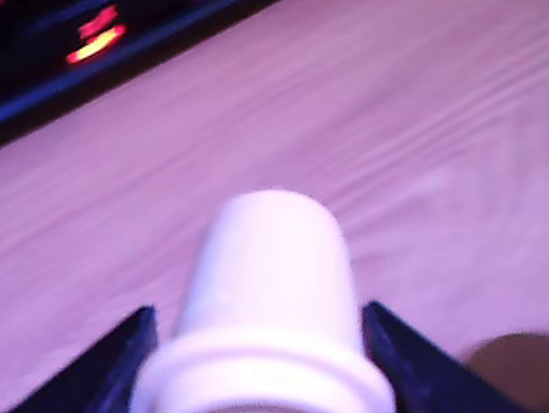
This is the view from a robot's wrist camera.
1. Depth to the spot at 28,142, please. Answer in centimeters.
29.6 cm
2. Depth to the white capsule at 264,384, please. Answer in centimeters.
9.4 cm
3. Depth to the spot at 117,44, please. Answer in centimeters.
30.4 cm
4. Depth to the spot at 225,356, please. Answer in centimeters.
9.6 cm
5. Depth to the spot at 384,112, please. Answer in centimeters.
32.9 cm
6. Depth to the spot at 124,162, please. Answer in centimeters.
29.5 cm
